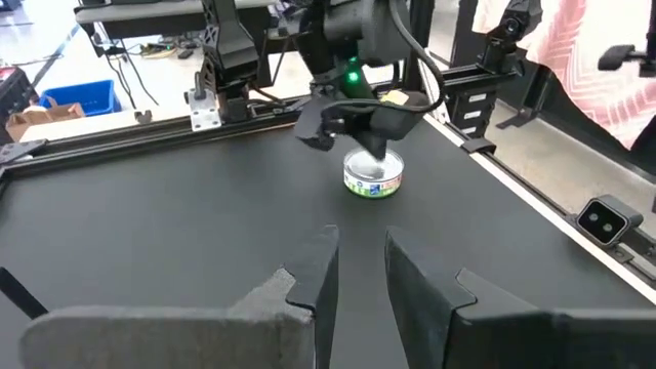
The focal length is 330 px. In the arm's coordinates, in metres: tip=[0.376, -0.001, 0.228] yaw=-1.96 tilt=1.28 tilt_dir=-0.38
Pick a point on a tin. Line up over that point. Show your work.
Tin: pixel (372, 175)
Where the gripper would land: below the picture
Offset right in the picture ≈ 0.039 m
Offset up in the picture ≈ 0.308 m
Picture right, in the arm's axes = (cos(yaw), sin(yaw)) = (cos(-1.96), sin(-1.96)) = (-0.379, -0.925)
Picture up, in the arm's axes = (-sin(yaw), cos(yaw)) = (0.925, -0.379)
Move = offset right * picture right + offset up * picture up = 0.039 * (-0.379, -0.925) + 0.308 * (0.925, -0.379) = (0.270, -0.153) m
Goal = tip + move = (0.376, -0.001) + (0.270, -0.153) = (0.646, -0.154) m
Distance to move = sqrt(0.270^2 + (-0.153)^2) = 0.310 m
Lined up before moving (within 0.02 m)? 0.310 >= 0.02, so no
